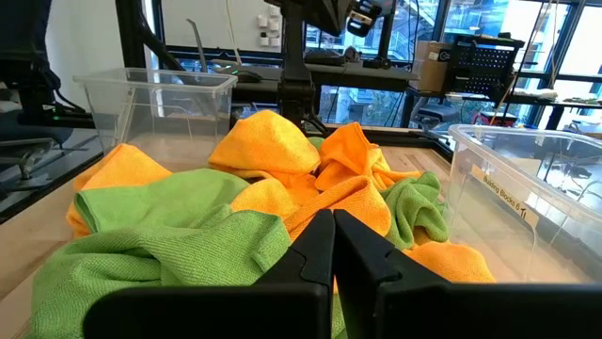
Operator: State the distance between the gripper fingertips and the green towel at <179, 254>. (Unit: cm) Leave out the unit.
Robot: 12.3
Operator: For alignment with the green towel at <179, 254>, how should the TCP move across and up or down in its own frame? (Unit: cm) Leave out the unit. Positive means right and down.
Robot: (-8.9, 5.9)
